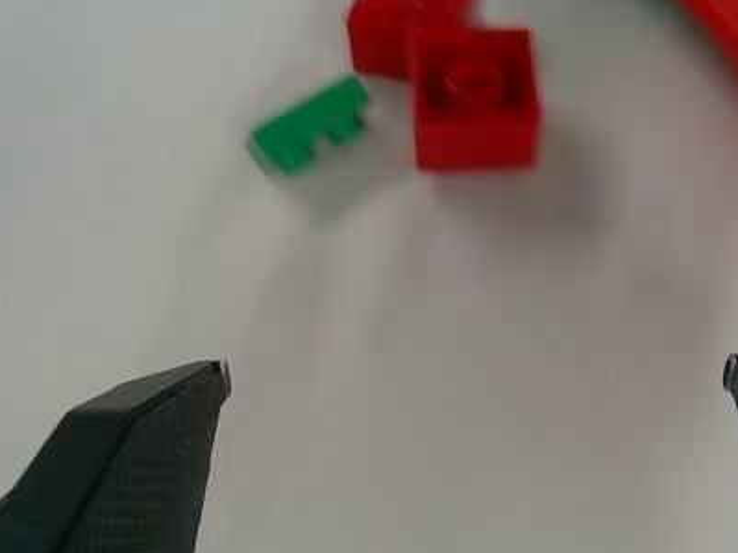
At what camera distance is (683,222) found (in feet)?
0.613

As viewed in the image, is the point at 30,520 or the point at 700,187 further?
the point at 700,187

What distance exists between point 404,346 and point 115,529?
0.120m

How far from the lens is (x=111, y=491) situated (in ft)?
0.229

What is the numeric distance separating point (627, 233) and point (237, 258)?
0.343 ft

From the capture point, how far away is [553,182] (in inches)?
7.78

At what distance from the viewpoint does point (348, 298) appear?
19.3 cm

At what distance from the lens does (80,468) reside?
0.069 m

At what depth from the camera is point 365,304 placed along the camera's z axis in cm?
19.1

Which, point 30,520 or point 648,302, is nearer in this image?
point 30,520

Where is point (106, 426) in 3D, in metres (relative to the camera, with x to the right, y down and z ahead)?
(-0.026, 0.015, 0.075)

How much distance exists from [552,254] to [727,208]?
49 mm

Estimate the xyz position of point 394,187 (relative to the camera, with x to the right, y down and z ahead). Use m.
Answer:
(0.008, -0.025, 0.205)

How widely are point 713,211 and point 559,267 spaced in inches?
1.74

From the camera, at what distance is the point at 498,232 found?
0.638 feet

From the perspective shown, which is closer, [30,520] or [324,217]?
[30,520]

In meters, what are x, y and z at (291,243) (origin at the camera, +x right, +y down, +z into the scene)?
(-0.021, -0.009, 0.202)

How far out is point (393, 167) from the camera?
0.681ft

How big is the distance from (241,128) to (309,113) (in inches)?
1.19

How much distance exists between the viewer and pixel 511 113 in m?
0.178

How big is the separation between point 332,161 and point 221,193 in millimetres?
32
